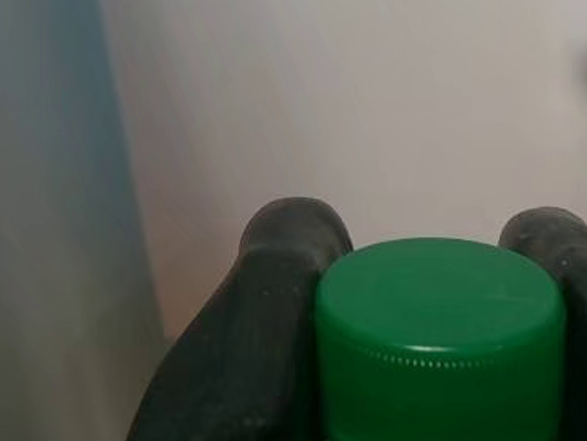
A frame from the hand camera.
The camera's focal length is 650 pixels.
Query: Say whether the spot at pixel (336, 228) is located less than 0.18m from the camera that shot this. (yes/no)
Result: Yes.
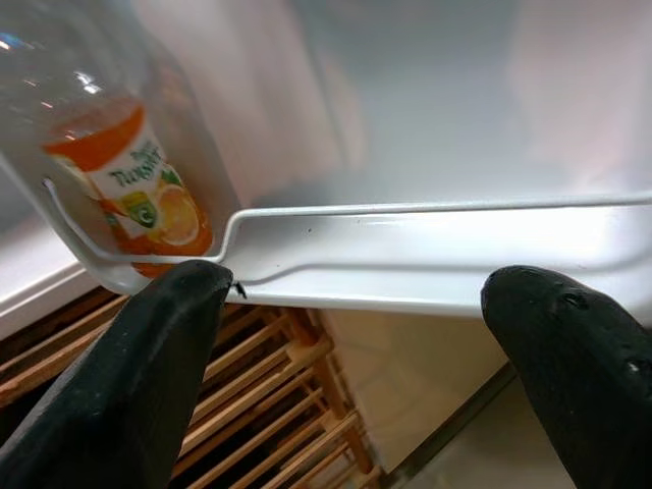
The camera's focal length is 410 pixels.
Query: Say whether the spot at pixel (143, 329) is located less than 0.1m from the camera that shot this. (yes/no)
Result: Yes.
